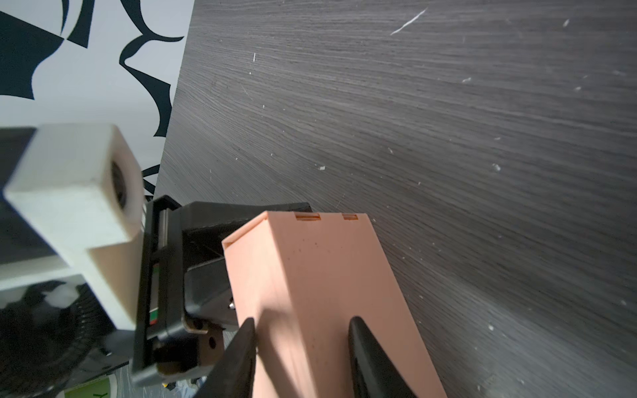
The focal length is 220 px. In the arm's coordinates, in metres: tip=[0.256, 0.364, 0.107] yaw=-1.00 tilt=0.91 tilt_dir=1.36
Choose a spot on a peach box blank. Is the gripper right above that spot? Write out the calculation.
Peach box blank: at (310, 274)
Going straight down, the gripper lands at: (301, 328)
Error right in the image ≈ 0.006 m
Error up in the image ≈ 0.022 m
Image right, in the arm's axes = (cos(yaw), sin(yaw)) = (cos(-1.00), sin(-1.00)) = (0.540, -0.841)
Image up, in the arm's axes = (-sin(yaw), cos(yaw)) = (0.841, 0.540)
Move = error right × image right + error up × image up = 0.006 × (0.540, -0.841) + 0.022 × (0.841, 0.540) = (0.022, 0.007) m
Goal = tip + move = (0.256, 0.364) + (0.022, 0.007) = (0.278, 0.371) m
Distance to move = √(0.022² + 0.007²) = 0.023 m
Lined up (within 0.02 m)? 0.023 ≥ 0.02, so no
